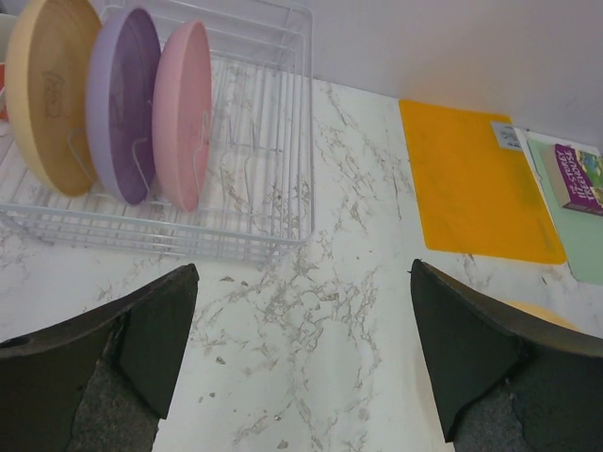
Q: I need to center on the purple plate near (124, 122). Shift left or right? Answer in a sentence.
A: The purple plate near (124, 122) is positioned to the gripper's left.
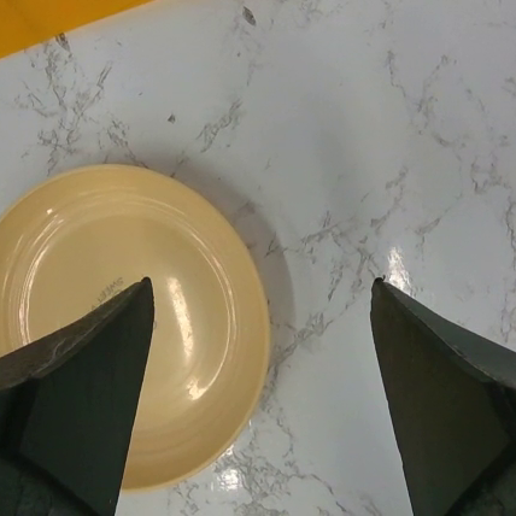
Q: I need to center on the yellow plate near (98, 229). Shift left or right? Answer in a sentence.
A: The yellow plate near (98, 229) is positioned to the gripper's left.
